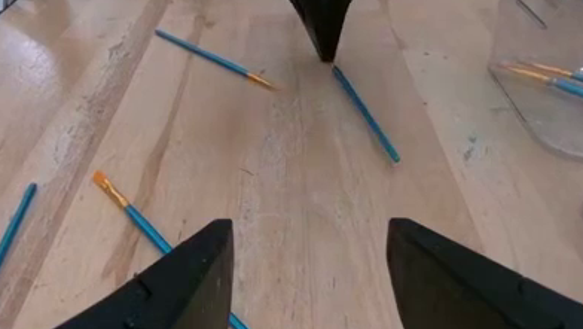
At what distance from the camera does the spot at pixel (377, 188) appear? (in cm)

About 29.9cm.

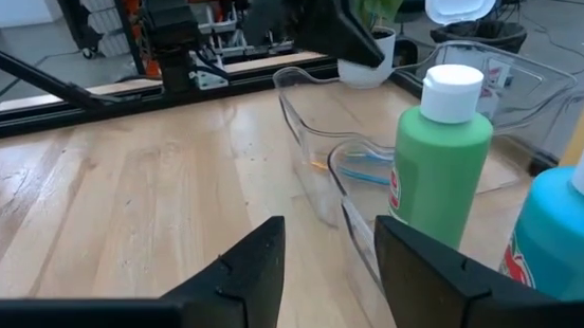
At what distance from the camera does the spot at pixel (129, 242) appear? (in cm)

About 33.0cm.

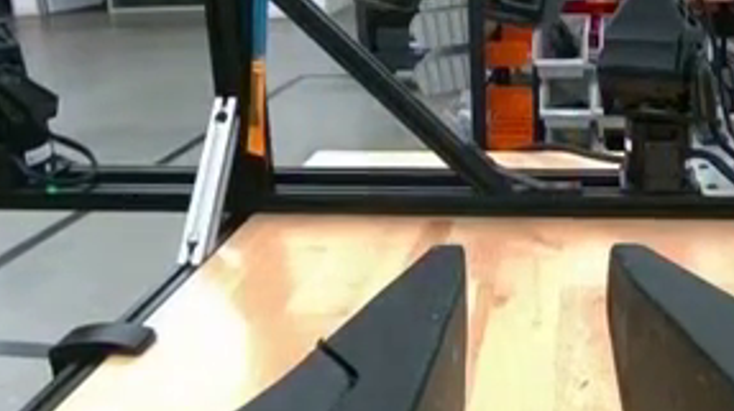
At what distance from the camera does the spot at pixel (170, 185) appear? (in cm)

About 80.8cm.

